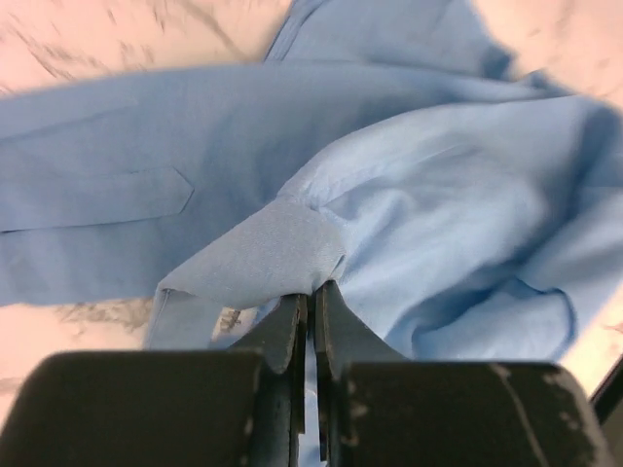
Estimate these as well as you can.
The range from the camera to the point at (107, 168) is 22.4 cm.
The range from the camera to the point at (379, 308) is 23.7 cm.
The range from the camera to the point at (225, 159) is 24.2 cm.
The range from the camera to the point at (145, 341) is 23.1 cm.
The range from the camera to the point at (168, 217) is 23.9 cm.
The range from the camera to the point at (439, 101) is 25.6 cm.
